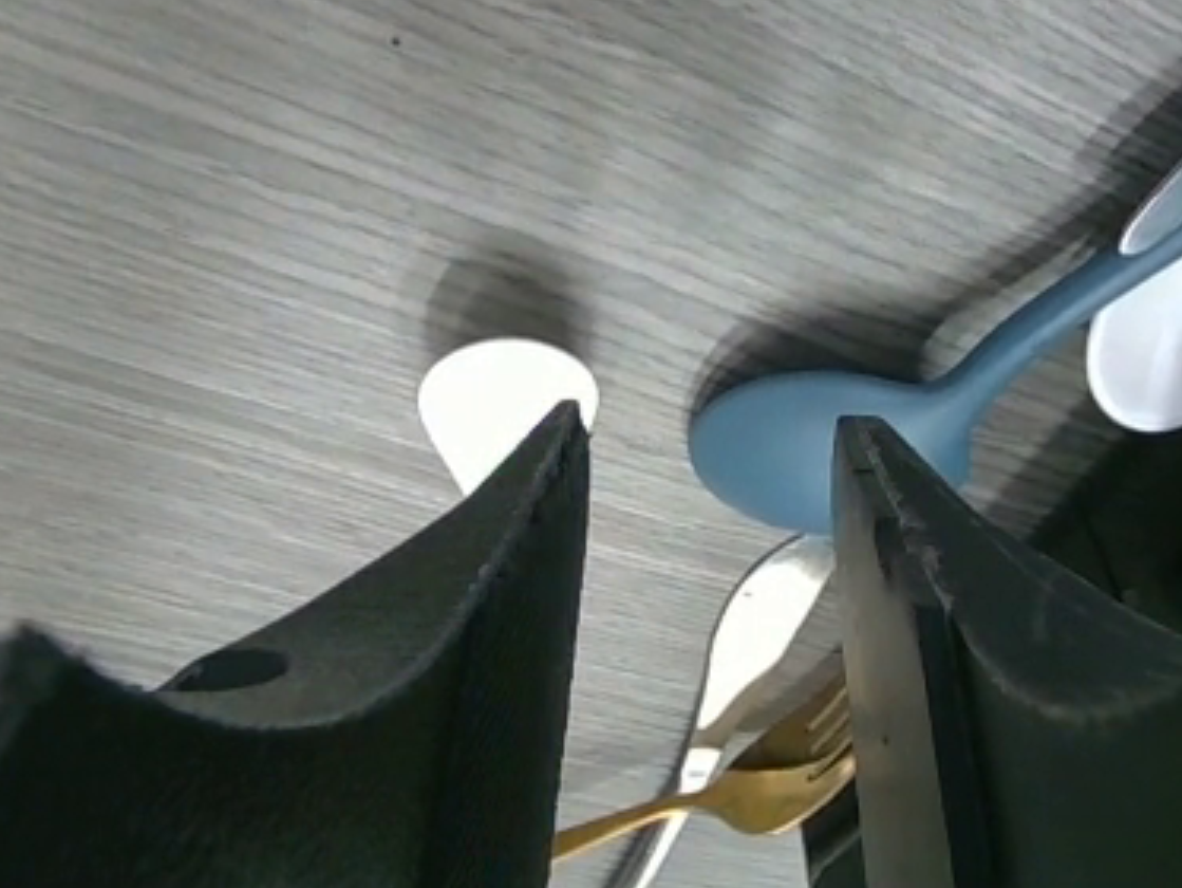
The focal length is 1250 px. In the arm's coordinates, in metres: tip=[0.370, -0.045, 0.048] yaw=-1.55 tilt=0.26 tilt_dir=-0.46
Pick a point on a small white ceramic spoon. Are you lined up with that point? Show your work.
Small white ceramic spoon: at (486, 391)
Going straight down, the gripper lands at: (691, 259)
Error right in the picture ≈ -0.030 m
Error up in the picture ≈ -0.012 m
Picture right, in the arm's axes = (cos(yaw), sin(yaw)) = (cos(-1.55), sin(-1.55)) = (0.021, -1.000)
Picture up, in the arm's axes = (-sin(yaw), cos(yaw)) = (1.000, 0.021)
Move = error right * picture right + error up * picture up = -0.030 * (0.021, -1.000) + (-0.012) * (1.000, 0.021) = (-0.013, 0.030) m
Goal = tip + move = (0.370, -0.045) + (-0.013, 0.030) = (0.357, -0.015) m
Length of the move = sqrt((-0.013)^2 + 0.030^2) = 0.033 m
Lined up (within 0.02 m)? 0.033 >= 0.02, so no
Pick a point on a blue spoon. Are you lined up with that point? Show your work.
Blue spoon: at (762, 445)
Going straight down, the gripper lands at: (691, 259)
Error right in the picture ≈ 0.009 m
Error up in the picture ≈ -0.029 m
Picture right, in the arm's axes = (cos(yaw), sin(yaw)) = (cos(-1.55), sin(-1.55)) = (0.021, -1.000)
Picture up, in the arm's axes = (-sin(yaw), cos(yaw)) = (1.000, 0.021)
Move = error right * picture right + error up * picture up = 0.009 * (0.021, -1.000) + (-0.029) * (1.000, 0.021) = (-0.029, -0.010) m
Goal = tip + move = (0.370, -0.045) + (-0.029, -0.010) = (0.341, -0.055) m
Length of the move = sqrt((-0.029)^2 + (-0.010)^2) = 0.031 m
Lined up (within 0.02 m)? 0.031 >= 0.02, so no
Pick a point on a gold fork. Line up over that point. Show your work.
Gold fork: at (796, 765)
Going straight down, the gripper lands at: (691, 259)
Error right in the picture ≈ 0.018 m
Error up in the picture ≈ -0.123 m
Picture right, in the arm's axes = (cos(yaw), sin(yaw)) = (cos(-1.55), sin(-1.55)) = (0.021, -1.000)
Picture up, in the arm's axes = (-sin(yaw), cos(yaw)) = (1.000, 0.021)
Move = error right * picture right + error up * picture up = 0.018 * (0.021, -1.000) + (-0.123) * (1.000, 0.021) = (-0.123, -0.021) m
Goal = tip + move = (0.370, -0.045) + (-0.123, -0.021) = (0.247, -0.066) m
Length of the move = sqrt((-0.123)^2 + (-0.021)^2) = 0.125 m
Lined up before moving (within 0.02 m)? 0.125 >= 0.02, so no
